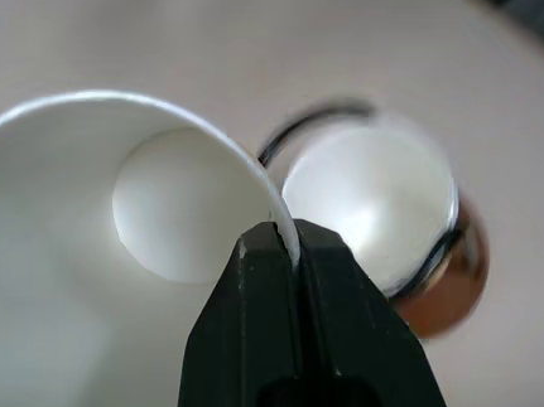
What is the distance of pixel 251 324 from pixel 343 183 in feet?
0.57

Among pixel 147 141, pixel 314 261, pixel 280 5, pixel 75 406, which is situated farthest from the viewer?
pixel 280 5

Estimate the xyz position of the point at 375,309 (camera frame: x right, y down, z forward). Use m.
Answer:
(0.014, 0.014, 0.068)

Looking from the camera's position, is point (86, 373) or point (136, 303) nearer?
point (86, 373)

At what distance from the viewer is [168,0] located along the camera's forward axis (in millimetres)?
421

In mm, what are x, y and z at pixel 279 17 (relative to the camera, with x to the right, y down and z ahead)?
(5, -140, 373)

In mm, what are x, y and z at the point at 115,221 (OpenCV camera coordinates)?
(-46, 5, 144)

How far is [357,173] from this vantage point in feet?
0.75

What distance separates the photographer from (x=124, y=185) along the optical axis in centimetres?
13.9

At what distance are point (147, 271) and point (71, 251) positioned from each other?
2.7 centimetres

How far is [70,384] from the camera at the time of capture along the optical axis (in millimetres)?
99

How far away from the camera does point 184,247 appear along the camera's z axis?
0.15 meters

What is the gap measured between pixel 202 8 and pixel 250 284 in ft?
1.25

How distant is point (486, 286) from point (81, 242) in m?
0.22

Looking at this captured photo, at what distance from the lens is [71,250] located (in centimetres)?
12.7

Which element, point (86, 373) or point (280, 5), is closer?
point (86, 373)

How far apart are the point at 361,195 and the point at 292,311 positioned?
0.17 metres

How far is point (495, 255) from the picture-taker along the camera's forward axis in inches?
10.86

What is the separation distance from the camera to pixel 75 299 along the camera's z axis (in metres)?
0.12

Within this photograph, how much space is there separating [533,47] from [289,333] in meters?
0.30

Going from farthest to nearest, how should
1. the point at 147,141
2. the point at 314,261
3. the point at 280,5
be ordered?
the point at 280,5 > the point at 147,141 > the point at 314,261

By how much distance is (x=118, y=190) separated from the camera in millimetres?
140
